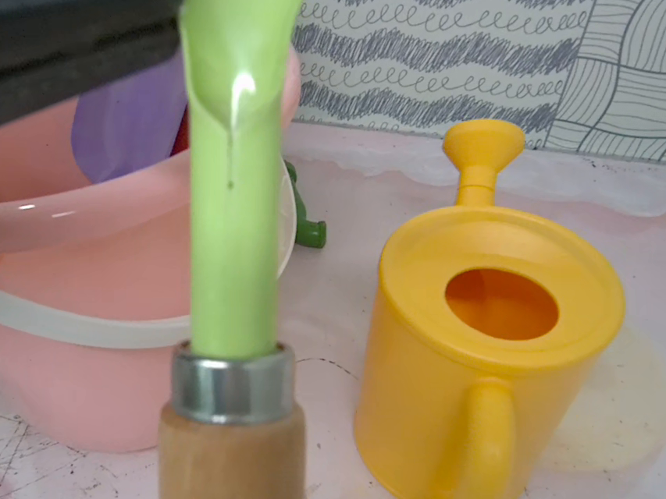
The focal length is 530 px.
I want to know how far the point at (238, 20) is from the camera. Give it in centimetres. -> ~7.1 centimeters
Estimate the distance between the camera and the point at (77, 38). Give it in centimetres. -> ~7.0 centimeters
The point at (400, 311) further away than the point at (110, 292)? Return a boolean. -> true
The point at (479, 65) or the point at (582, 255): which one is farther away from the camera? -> the point at (479, 65)
